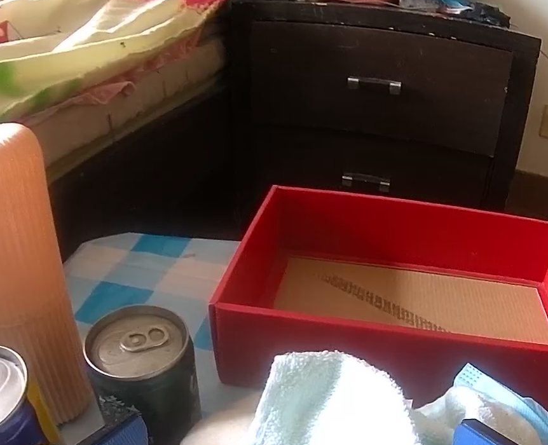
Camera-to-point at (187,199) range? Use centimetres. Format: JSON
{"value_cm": 80.9}

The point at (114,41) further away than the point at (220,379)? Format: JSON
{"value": true}

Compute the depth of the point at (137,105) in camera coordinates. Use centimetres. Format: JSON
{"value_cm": 62.8}

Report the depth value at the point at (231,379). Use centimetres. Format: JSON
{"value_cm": 31.3}

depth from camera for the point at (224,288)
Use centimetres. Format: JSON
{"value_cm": 30.3}

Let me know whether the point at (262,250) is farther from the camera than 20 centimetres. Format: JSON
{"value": true}

